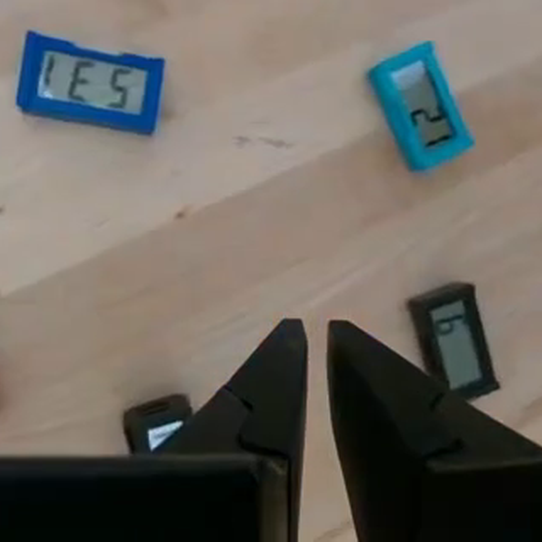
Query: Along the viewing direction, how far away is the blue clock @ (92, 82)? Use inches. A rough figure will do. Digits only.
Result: 10
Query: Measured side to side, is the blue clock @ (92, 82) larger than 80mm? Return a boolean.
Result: false
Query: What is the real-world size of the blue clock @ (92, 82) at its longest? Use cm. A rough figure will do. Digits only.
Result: 6
